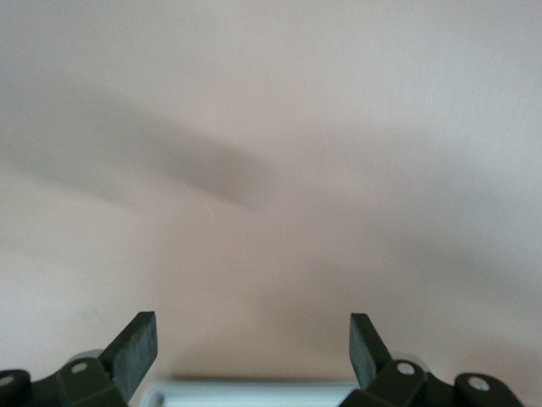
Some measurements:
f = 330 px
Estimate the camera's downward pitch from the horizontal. 65 deg.
